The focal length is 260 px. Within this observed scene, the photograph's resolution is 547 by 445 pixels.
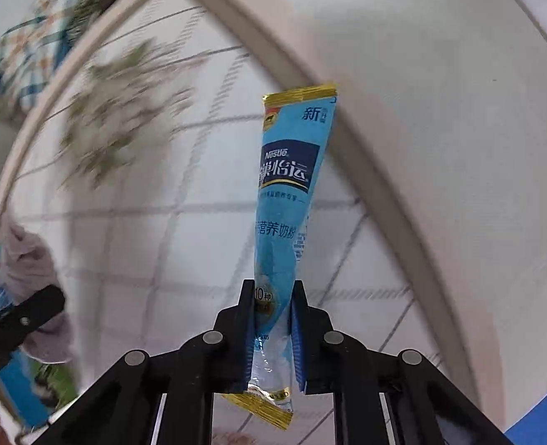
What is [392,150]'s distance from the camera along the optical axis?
13.5 centimetres

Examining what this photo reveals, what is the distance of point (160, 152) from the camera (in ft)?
0.525

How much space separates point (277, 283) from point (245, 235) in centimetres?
6.5

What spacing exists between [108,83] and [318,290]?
0.771 ft

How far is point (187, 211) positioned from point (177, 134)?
5.3 centimetres

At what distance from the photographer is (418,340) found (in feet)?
0.469

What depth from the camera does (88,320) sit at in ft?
0.634

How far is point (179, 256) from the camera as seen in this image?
16.5 centimetres

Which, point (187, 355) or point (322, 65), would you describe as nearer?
point (187, 355)

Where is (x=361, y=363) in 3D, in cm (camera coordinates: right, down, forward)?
(2.6, 4.1, 6.3)

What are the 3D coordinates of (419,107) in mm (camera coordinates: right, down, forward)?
(91, -71, 128)

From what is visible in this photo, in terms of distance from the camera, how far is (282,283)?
95 millimetres

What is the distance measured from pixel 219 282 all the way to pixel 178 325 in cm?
5.3

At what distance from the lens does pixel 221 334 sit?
7.7 centimetres

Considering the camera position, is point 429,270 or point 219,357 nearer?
point 219,357

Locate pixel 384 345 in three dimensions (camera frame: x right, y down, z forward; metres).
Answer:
(0.075, 0.083, 0.147)

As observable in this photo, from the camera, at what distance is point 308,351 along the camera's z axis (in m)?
0.073

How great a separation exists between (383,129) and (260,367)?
0.142 m

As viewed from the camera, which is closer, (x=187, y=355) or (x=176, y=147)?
(x=187, y=355)

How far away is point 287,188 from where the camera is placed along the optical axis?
92 mm

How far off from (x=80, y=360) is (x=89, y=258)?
15.3cm
